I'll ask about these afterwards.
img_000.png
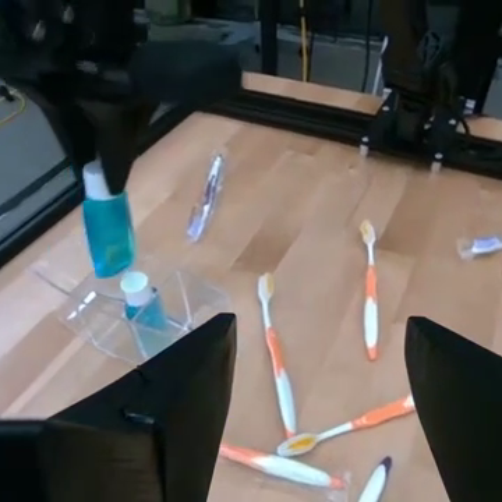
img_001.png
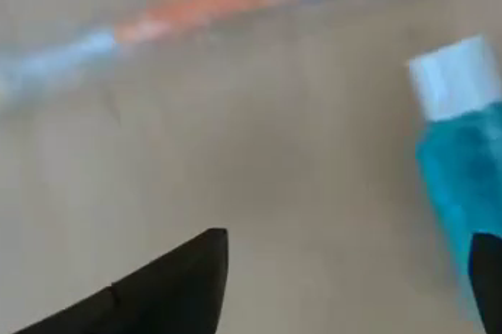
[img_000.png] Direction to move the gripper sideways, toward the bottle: left.
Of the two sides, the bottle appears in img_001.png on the right.
